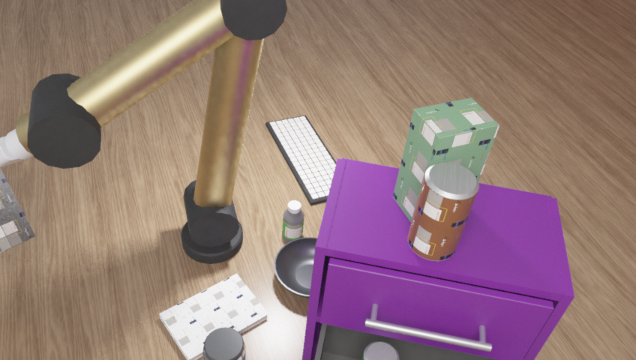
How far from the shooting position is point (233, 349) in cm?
106.5

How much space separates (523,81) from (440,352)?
4.533ft

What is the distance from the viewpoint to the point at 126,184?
1.499 meters

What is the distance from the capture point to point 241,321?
47.50 inches

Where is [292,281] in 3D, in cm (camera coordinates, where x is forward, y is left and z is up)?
(130.6, 5.9, -23.1)

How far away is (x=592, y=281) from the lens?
1.384m

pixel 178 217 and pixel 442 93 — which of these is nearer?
pixel 178 217

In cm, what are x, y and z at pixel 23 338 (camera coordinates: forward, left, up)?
(115.4, 59.1, -31.9)

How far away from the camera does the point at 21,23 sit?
2049 mm

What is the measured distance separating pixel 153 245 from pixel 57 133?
51.0 cm

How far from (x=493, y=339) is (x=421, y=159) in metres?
0.280

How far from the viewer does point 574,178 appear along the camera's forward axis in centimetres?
166.3

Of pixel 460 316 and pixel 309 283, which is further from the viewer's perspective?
pixel 309 283

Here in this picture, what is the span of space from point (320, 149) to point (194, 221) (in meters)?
0.518

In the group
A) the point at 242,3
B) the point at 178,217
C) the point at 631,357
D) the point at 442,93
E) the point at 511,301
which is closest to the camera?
the point at 511,301

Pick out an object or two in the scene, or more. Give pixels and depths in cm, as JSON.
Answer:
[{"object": "bottle", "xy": [292, 222], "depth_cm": 134.4}, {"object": "book", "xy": [212, 314], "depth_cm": 121.3}, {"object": "box", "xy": [442, 143], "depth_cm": 70.2}, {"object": "can", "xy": [442, 211], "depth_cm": 69.2}]

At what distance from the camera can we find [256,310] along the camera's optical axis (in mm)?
1230

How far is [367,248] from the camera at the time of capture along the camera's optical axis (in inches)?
30.10
